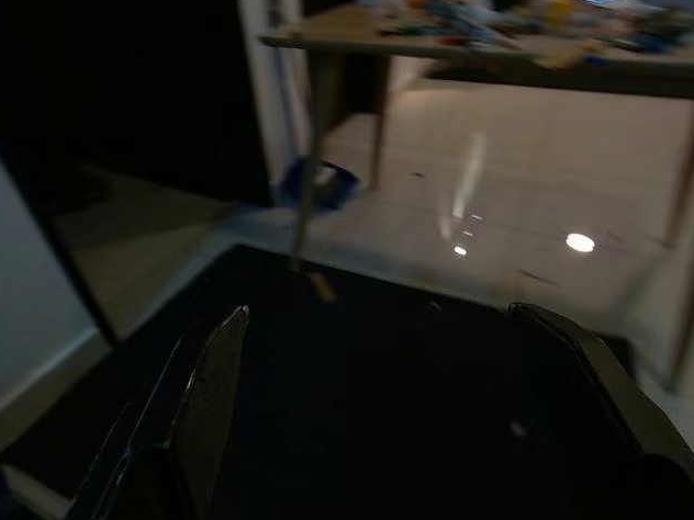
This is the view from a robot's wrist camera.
Q1. please estimate depth for the surface at x=47, y=358
No need to be exact. Write numbers in words.
A1. one hundred four centimetres

Q2. Is the surface at x=459, y=59 out past 40 centimetres from the camera? (Y/N)
A2. Y

Q3. Which is the far one, the surface at x=657, y=409 or the surface at x=57, y=362?
A3. the surface at x=57, y=362

Q4. closer to camera: the surface at x=198, y=422 or the surface at x=371, y=42?
A4. the surface at x=198, y=422

